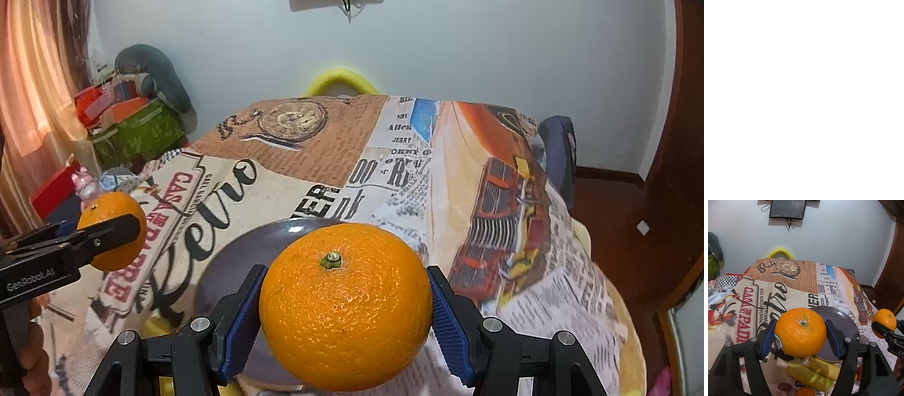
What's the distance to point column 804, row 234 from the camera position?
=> 96.4 cm
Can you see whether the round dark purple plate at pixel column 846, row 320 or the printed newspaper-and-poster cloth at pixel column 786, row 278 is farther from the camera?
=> the printed newspaper-and-poster cloth
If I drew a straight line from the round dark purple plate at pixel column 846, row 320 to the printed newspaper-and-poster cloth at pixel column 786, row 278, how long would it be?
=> 29.0 cm
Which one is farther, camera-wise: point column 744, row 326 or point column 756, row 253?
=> point column 756, row 253
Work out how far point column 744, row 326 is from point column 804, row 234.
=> 116.7 cm
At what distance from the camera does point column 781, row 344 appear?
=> 8.5 cm
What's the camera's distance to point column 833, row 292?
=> 40.6 cm
